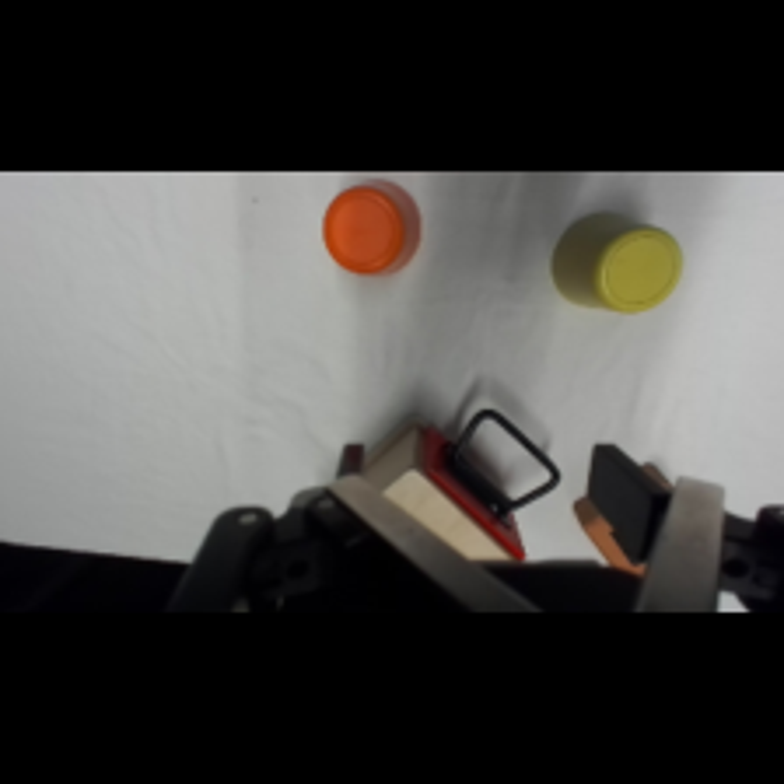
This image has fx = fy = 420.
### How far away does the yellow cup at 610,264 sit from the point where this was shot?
It's 11.5 in away.

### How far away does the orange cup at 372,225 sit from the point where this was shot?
It's 11.6 in away.

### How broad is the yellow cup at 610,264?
Roughly 2.3 in.

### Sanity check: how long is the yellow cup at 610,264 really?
close to 3.8 in

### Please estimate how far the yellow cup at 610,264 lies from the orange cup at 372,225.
It comes to 6.6 in.

